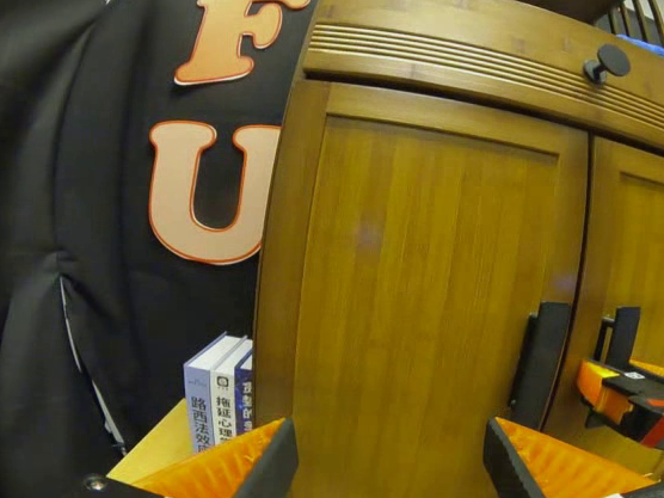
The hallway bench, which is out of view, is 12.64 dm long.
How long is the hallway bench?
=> 12.64 dm
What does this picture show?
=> A gripper with orange pads faces a brown wooden cabinet with dark handles, beside a black cloth backdrop with large letters and a few upright books.
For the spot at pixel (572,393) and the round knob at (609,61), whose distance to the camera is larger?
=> The spot at pixel (572,393) lies farther out.
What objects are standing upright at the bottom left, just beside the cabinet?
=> Books
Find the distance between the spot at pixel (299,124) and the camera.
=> The depth is 28.6cm.
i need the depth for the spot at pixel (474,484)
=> It's roughly 30.5cm from the lens.
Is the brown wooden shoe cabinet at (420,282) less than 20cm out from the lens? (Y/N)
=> N
